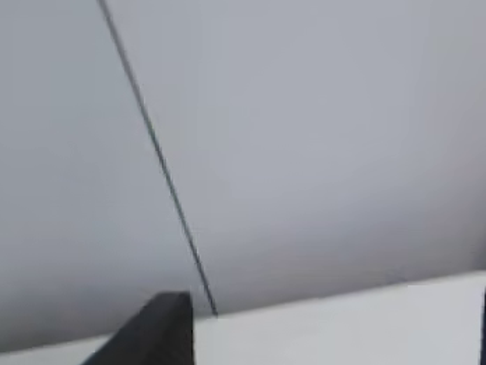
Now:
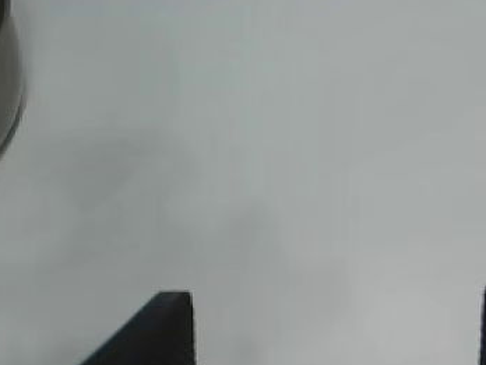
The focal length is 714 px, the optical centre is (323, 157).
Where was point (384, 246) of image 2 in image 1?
out of view
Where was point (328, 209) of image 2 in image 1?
out of view
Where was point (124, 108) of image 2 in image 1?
out of view
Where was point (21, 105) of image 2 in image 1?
out of view
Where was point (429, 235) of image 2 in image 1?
out of view
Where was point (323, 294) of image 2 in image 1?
out of view
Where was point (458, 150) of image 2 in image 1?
out of view
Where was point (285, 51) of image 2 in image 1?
out of view
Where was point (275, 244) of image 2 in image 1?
out of view
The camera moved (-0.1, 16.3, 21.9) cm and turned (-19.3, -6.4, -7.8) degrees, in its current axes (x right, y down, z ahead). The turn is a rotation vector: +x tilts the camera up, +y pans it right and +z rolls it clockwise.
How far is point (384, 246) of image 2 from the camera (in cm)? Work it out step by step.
Match in image 1: out of view, so can't triangulate
Depth by eye ≈ 40.0 cm
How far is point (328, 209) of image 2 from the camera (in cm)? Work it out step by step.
Match in image 1: out of view, so can't triangulate
Depth by eye ≈ 41.8 cm
